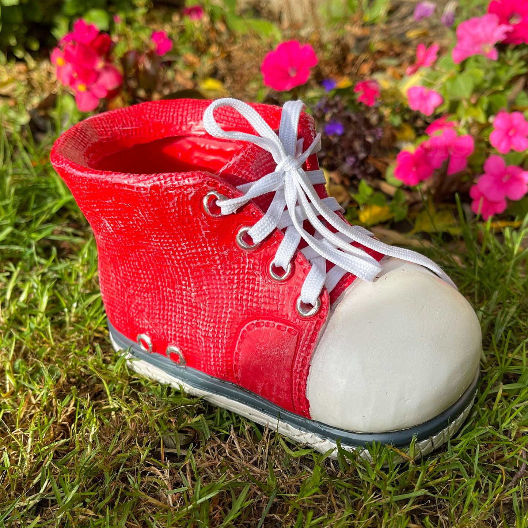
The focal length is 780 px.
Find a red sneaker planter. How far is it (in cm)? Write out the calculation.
Location: (266, 276)
Endpoints: (73, 128), (456, 429)
Apparent span = sqrt((456 - 73)^2 + (429 - 128)^2) = 487 px
Physical span: about 23.8 cm
Distance = focal length * physical span / apparent span = 780 * 23.8 / 487 = 38.1 cm
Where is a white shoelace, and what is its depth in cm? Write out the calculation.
Location: (302, 205)
Endpoints: (218, 99), (364, 279)
Apparent span = sqrt((364 - 218)^2 + (279 - 99)^2) = 232 px
Physical span: about 11.3 cm
Distance = focal length * physical span / apparent span = 780 * 11.3 / 232 = 38.0 cm
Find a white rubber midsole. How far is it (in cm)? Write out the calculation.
Location: (278, 424)
Endpoints: (112, 345), (440, 445)
Apparent span = sqrt((440 - 112)^2 + (445 - 345)^2) = 343 px
Physical span: about 17.5 cm
Distance = focal length * physical span / apparent span = 780 * 17.5 / 343 = 39.8 cm
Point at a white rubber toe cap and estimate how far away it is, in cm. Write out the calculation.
Location: (393, 352)
Endpoints: (317, 420), (458, 293)
Apparent span = sqrt((458 - 317)^2 + (420 - 293)^2) = 190 px
Physical span: about 8.9 cm
Distance = focal length * physical span / apparent span = 780 * 8.9 / 190 = 36.5 cm
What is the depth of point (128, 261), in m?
0.41
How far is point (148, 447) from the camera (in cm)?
40.2
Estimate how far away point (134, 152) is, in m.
0.43
